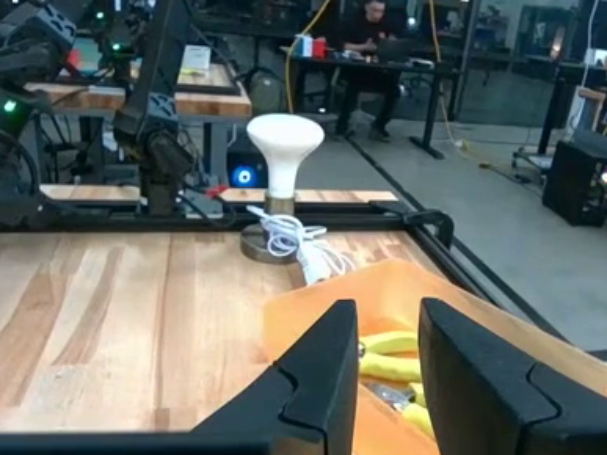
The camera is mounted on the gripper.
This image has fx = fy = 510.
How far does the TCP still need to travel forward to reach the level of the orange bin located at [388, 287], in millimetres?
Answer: 398 mm
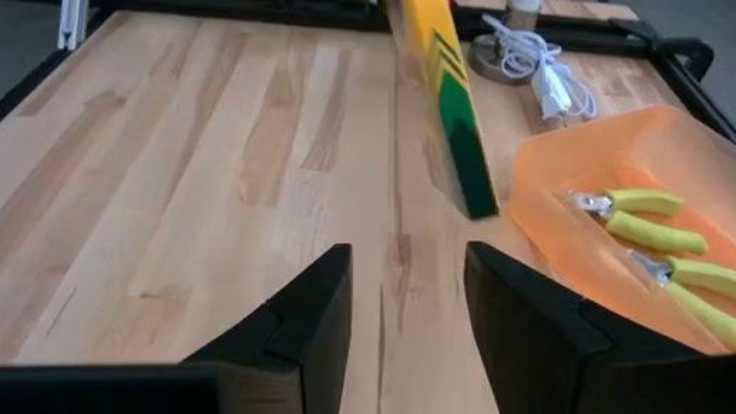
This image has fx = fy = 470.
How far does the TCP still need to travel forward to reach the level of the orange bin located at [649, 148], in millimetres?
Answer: 327 mm
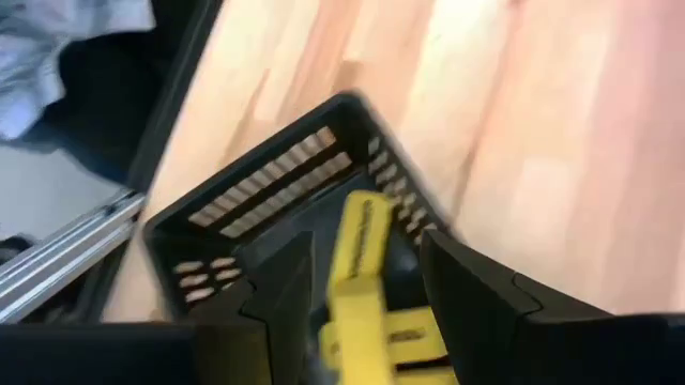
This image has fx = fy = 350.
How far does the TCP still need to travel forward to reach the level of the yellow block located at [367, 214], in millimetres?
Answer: 57 mm
